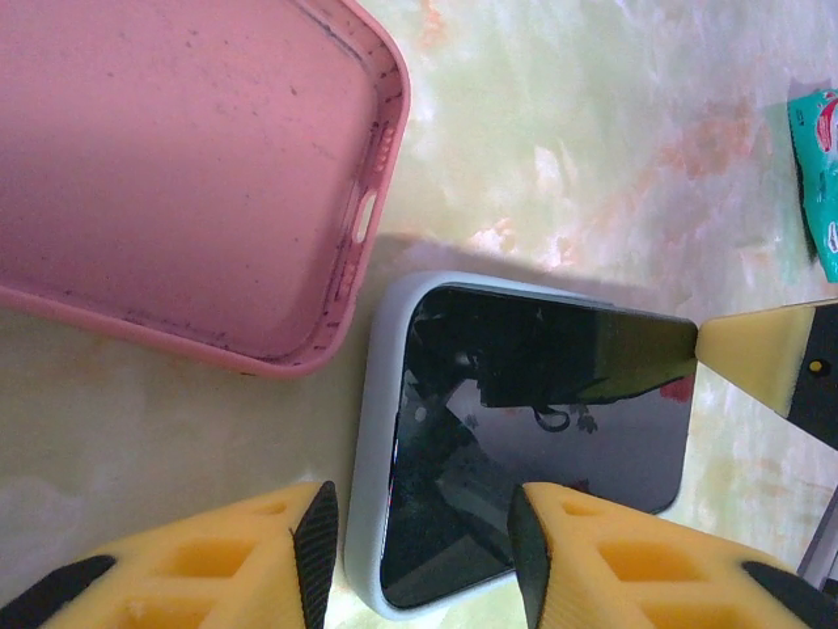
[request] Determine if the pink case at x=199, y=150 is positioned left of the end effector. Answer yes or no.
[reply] yes
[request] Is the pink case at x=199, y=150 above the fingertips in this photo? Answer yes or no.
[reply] yes
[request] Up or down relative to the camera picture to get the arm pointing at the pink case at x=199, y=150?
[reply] up
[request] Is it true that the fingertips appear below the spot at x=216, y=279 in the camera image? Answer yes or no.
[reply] yes
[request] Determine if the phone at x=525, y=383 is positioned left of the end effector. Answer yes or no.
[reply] no
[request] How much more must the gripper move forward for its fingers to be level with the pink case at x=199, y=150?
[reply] approx. 2.1 centimetres
